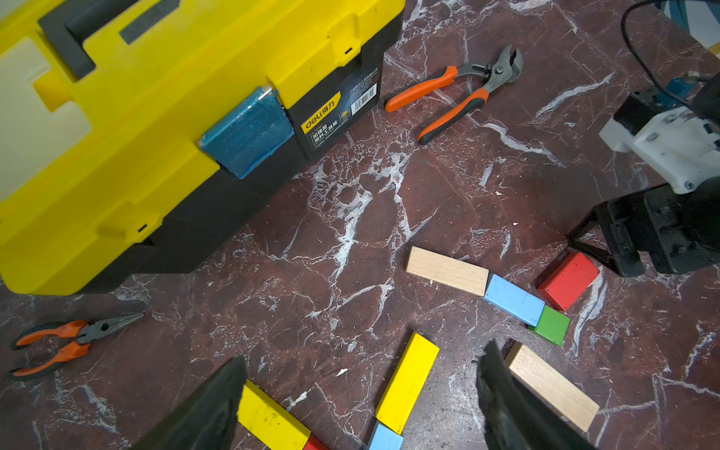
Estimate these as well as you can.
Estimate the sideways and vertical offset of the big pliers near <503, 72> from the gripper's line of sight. right 196 millimeters; up 105 millimeters
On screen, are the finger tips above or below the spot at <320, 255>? below
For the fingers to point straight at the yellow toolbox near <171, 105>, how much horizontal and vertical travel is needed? left 116 millimeters; up 79 millimeters
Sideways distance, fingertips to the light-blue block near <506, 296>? right 164 millimeters
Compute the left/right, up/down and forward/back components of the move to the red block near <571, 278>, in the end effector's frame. right 238 millimeters; down 91 millimeters; forward 164 millimeters
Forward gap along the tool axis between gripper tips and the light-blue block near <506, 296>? 155 millimeters
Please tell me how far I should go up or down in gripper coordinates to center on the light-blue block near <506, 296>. down 107 millimeters
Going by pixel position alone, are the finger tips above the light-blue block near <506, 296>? no
